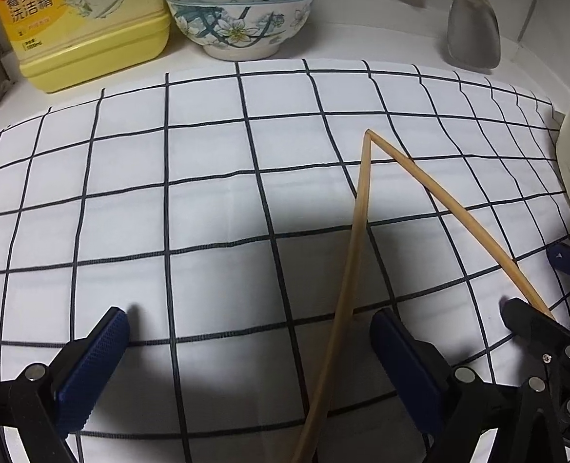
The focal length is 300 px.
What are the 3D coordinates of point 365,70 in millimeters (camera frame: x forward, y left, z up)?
(190, -62, 116)

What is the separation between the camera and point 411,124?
184 mm

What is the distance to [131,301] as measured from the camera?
0.362 feet

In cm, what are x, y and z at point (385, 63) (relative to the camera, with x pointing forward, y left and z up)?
(19.6, -8.2, 12.8)

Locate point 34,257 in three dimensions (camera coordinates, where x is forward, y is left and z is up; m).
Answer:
(0.111, 0.125, -0.014)

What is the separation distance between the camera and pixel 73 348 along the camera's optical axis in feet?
0.230

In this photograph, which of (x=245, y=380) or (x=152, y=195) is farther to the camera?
(x=152, y=195)

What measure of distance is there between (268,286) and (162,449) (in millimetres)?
80

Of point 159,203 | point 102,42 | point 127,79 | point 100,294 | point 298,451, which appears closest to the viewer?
point 298,451

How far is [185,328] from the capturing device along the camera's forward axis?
108 mm

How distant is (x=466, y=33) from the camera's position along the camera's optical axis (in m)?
0.222

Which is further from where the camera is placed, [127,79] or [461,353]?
[127,79]

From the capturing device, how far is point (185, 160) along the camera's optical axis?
148mm

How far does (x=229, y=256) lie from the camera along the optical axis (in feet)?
0.411

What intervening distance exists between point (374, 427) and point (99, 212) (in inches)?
6.22

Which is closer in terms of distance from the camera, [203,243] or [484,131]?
[203,243]

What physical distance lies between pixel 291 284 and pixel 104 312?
3.18 inches

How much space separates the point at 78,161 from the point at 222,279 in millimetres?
112

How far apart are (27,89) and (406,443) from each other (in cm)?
39.3

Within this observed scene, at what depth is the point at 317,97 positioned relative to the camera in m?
0.177

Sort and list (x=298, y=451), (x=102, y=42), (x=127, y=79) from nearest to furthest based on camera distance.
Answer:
(x=298, y=451) < (x=102, y=42) < (x=127, y=79)

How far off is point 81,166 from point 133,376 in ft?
0.386

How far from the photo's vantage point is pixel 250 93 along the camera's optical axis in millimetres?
171
